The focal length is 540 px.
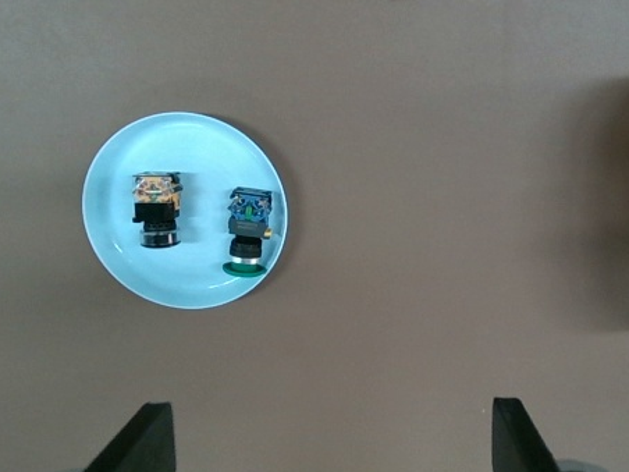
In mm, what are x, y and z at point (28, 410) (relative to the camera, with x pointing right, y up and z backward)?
(-293, -178, -597)

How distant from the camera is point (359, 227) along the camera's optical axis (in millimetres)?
517

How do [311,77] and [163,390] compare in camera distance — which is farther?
[163,390]

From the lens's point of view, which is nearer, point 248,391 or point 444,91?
point 444,91

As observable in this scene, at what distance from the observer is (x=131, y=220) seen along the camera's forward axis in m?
0.53

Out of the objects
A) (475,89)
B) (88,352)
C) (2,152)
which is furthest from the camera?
(88,352)

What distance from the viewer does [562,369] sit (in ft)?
1.78

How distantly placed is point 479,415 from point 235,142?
37.5cm

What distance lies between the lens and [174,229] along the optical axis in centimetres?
50.0

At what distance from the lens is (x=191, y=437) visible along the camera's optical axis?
23.39 inches

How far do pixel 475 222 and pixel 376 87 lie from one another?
0.521 feet

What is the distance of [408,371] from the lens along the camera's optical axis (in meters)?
0.56

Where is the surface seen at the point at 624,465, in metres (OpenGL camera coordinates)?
(0.341, -0.253, -0.571)

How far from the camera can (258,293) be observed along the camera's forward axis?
543mm

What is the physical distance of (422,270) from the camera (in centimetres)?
52.4

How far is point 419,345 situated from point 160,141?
319mm

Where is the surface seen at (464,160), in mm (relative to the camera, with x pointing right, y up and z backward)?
(140, 70, -491)

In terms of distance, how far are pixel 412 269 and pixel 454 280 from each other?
4.3 cm

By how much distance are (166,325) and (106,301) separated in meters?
0.06

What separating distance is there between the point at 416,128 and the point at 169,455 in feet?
1.28

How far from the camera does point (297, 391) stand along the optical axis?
0.57m

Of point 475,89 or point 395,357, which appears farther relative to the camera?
point 395,357

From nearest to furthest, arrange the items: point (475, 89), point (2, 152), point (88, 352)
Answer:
point (475, 89) → point (2, 152) → point (88, 352)
